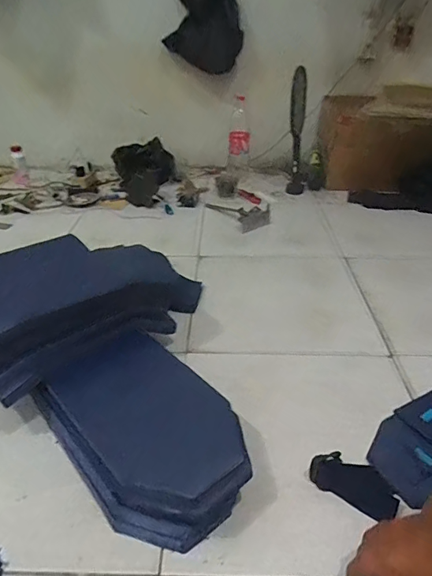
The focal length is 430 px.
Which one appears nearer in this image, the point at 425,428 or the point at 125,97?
the point at 425,428

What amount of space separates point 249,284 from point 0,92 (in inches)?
53.31

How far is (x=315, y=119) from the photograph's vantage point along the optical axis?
1567 mm

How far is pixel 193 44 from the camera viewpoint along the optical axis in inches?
62.83

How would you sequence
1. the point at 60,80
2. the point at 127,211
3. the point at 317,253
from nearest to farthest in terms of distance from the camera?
1. the point at 317,253
2. the point at 127,211
3. the point at 60,80

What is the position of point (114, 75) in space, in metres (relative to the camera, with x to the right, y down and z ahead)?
(-0.390, -0.819, 1.661)

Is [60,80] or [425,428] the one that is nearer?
[425,428]

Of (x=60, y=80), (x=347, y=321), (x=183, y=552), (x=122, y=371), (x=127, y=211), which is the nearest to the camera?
(x=183, y=552)

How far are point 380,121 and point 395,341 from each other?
0.788 meters

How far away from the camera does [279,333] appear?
89.7cm

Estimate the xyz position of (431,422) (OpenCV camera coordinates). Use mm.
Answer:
(349, 219, 701)

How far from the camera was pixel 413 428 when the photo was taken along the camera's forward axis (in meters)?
0.691

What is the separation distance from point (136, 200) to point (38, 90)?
0.675m

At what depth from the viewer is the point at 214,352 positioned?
2.820ft

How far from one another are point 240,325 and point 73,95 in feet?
4.239

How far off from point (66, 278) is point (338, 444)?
50.0cm

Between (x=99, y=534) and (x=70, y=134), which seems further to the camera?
(x=70, y=134)

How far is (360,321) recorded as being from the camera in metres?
0.924

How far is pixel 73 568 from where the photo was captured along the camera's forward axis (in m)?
0.516

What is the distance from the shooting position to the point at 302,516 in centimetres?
57.2

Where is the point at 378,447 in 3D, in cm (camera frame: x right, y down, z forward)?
(24.6, 24.1, 65.3)

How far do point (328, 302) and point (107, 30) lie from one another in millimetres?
1284

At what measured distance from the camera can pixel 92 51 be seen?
1576 mm
